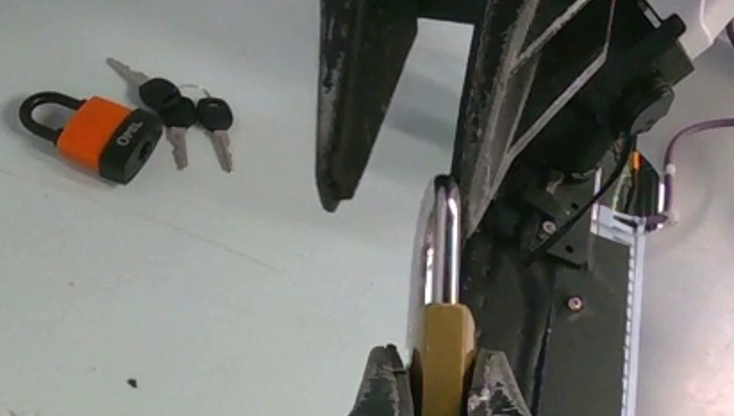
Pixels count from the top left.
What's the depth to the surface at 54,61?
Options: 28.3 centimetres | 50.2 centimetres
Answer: 50.2 centimetres
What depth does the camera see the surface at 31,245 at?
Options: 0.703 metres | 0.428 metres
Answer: 0.428 metres
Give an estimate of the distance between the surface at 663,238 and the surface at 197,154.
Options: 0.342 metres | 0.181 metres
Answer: 0.342 metres
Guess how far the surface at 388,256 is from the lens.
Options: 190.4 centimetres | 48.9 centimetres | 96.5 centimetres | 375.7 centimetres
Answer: 48.9 centimetres
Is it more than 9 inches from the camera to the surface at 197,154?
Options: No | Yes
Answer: Yes
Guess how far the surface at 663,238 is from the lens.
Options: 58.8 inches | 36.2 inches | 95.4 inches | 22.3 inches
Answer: 22.3 inches
